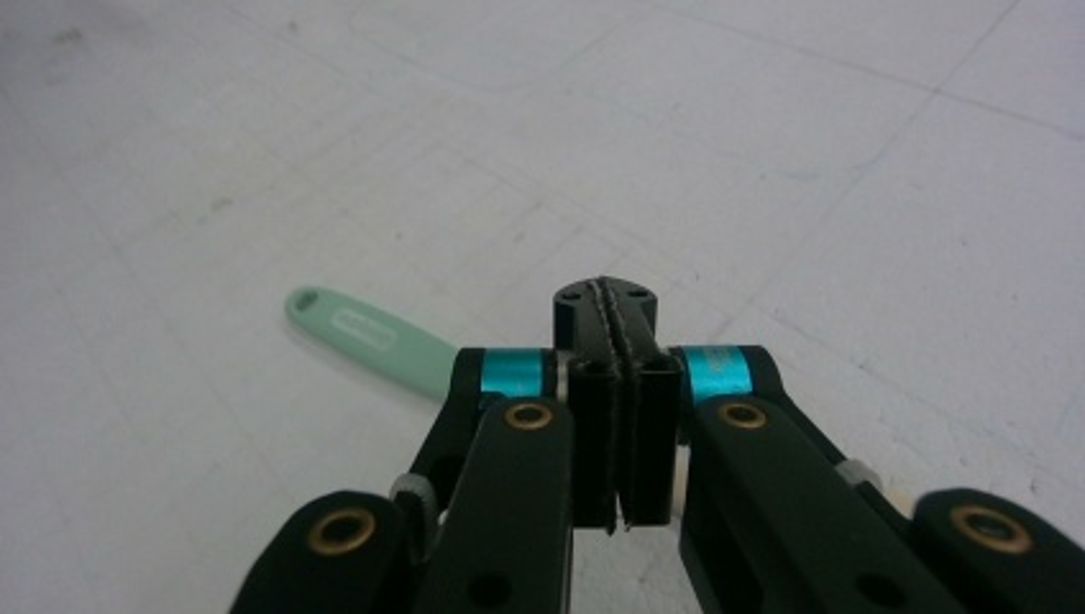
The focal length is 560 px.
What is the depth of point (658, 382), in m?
0.07
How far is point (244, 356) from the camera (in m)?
0.17
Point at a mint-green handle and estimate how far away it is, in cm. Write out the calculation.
Pixel: (377, 338)
Opposite edges: (360, 361), (383, 312)
Size in pixels = √((383 − 360)² + (361 − 312)²) = 54 px
True size ≈ 1.7 cm
Depth = focal length × true size ÷ size in pixels = 560 × 1.7 ÷ 54 = 17.6 cm
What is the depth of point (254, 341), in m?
0.18
